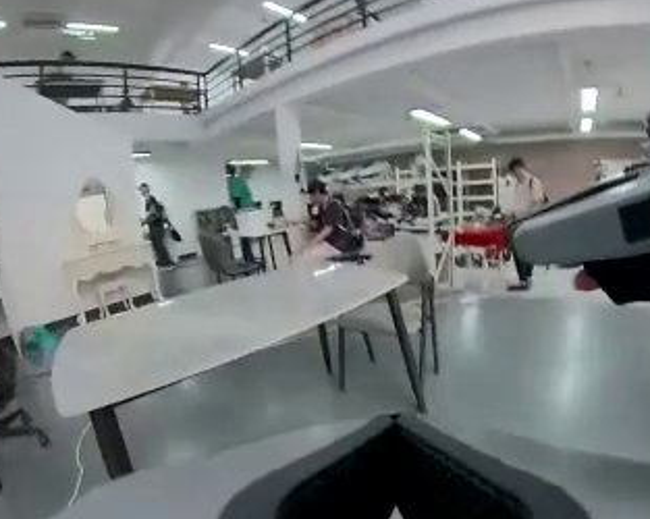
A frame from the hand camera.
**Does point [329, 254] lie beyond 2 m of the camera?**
yes

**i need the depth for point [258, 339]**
0.81 m

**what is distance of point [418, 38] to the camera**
2.63 m

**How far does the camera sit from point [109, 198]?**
3.38 m

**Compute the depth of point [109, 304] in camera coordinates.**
3.36 m

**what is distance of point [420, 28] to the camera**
2.52 m

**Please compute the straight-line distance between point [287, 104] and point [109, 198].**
2.48 m

